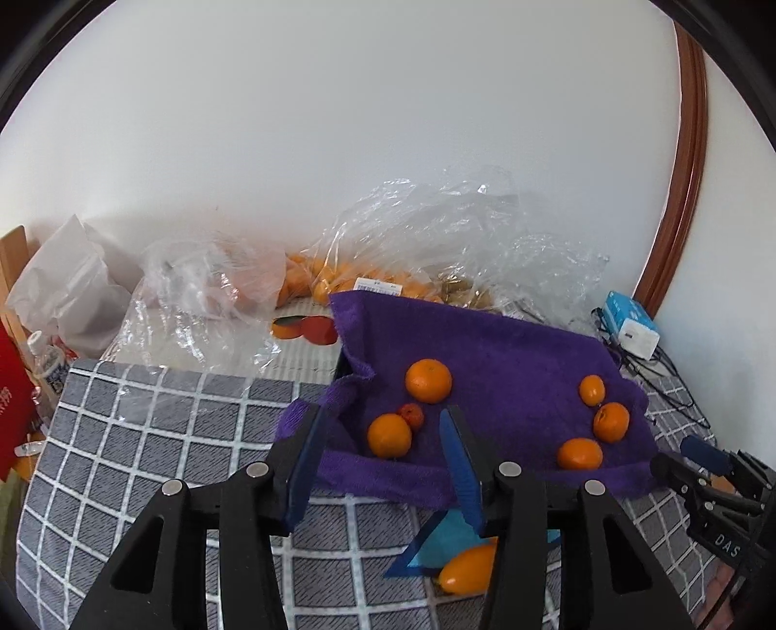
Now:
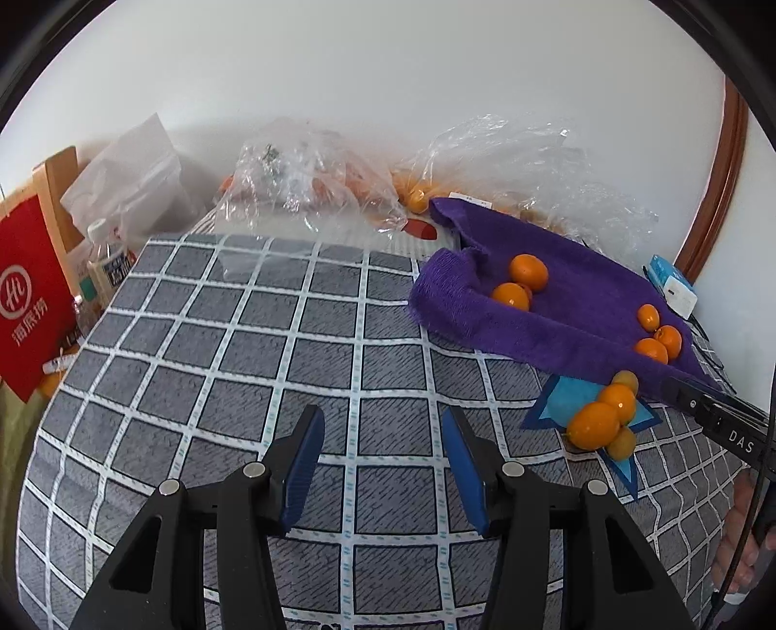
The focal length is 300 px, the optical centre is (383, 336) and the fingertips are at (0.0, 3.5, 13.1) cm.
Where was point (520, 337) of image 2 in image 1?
[390, 485]
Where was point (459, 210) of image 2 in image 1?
[354, 310]
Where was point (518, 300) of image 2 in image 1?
[393, 437]
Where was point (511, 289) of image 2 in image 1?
[389, 423]
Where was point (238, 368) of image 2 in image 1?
[139, 513]
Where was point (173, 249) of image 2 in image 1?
[88, 382]
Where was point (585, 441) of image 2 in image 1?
[458, 589]
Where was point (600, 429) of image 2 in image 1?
[472, 581]
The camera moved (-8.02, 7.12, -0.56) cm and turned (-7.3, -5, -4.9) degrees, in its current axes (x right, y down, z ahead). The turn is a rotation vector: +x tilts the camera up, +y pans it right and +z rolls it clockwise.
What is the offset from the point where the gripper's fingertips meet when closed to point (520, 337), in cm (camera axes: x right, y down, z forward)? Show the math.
Match in image 1: (390, 485)
Lens distortion: too large to triangulate
Estimated depth ≈ 18.7 cm
Right of the camera ≈ 9.2 cm
Down from the camera ≈ 0.1 cm
Offset = (right, down, depth) − fingertips = (9.2, 0.1, 18.7) − (0.0, 3.5, 13.1) = (9.2, -3.4, 5.6) cm
If I closed now, would that point be between the fingertips? no
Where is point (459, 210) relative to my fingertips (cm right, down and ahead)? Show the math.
Match in image 1: (354, 310)
Lens distortion: too large to triangulate
Estimated depth ≈ 29.7 cm
Right of the camera ≈ 8.2 cm
Down from the camera ≈ -13.6 cm
Offset = (right, down, depth) − fingertips = (8.2, -13.6, 29.7) − (0.0, 3.5, 13.1) = (8.2, -17.1, 16.6) cm
If I closed now, would that point be between the fingertips? no
